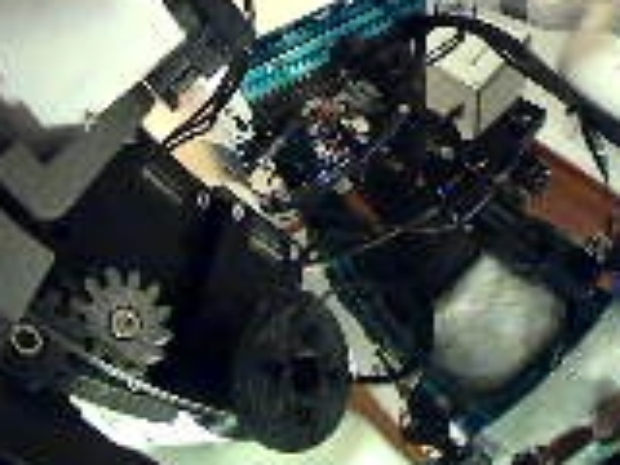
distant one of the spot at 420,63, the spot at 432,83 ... the spot at 432,83
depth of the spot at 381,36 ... 36.7 centimetres
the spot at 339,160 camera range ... 64.1 centimetres
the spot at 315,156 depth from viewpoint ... 60.8 centimetres
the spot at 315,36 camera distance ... 32.1 centimetres
